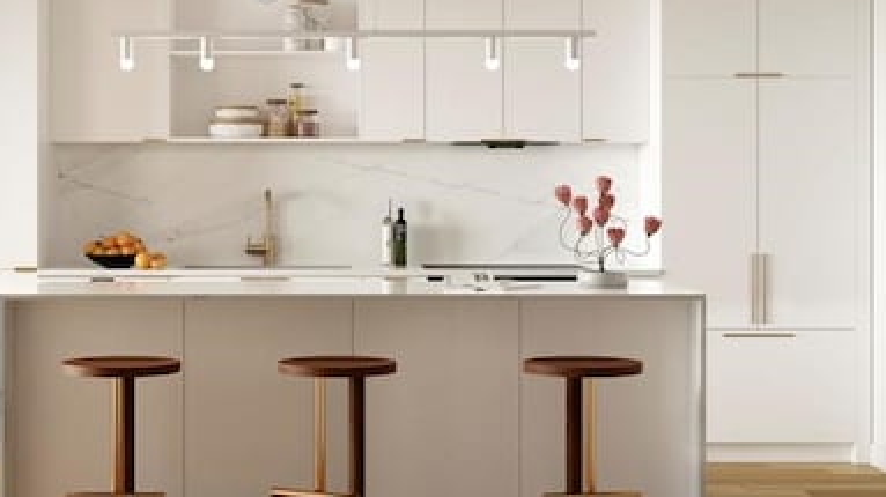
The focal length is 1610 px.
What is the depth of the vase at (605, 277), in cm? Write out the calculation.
Edge pixels: (576, 279), (628, 279)
True size ≈ 18.7 cm
Size in pixels = 628 - 576 = 52 px
Distance from the camera = focal length · true size / size in pixels = 1610 · 18.7 / 52 = 579.0 cm
